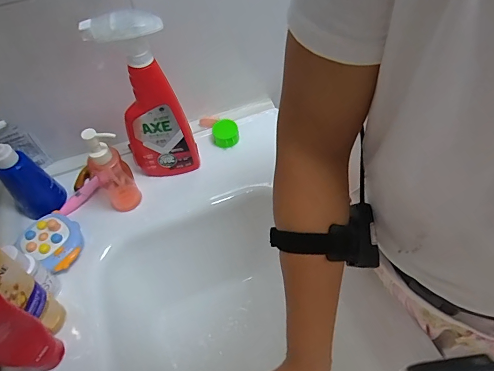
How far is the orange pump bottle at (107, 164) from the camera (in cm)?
52.3
